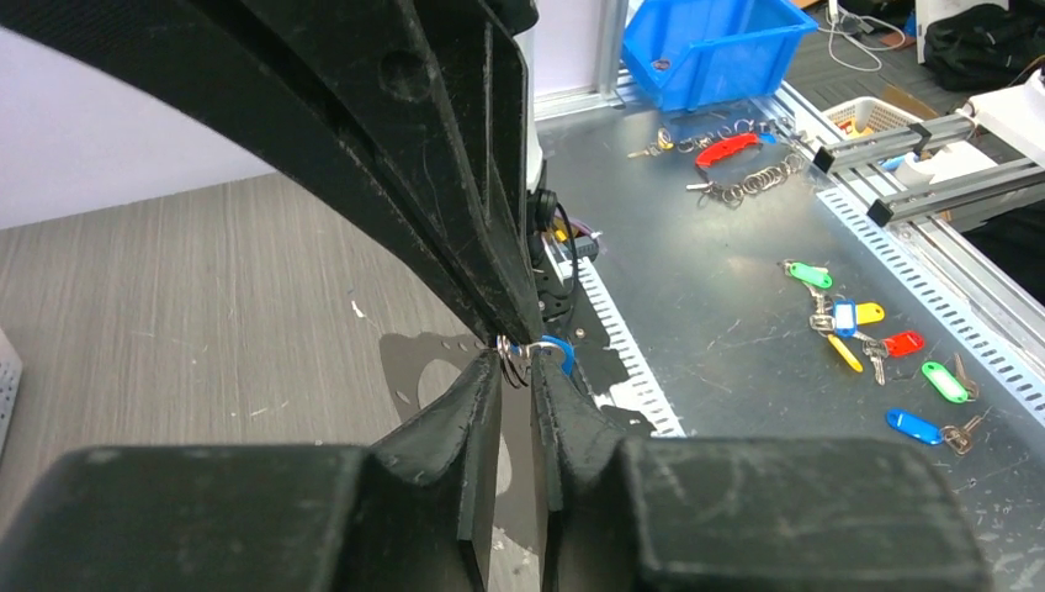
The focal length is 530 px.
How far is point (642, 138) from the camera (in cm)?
79.4
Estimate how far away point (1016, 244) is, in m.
0.813
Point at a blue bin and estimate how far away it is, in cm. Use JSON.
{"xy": [709, 48], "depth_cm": 74.2}
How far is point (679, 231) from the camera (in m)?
0.679
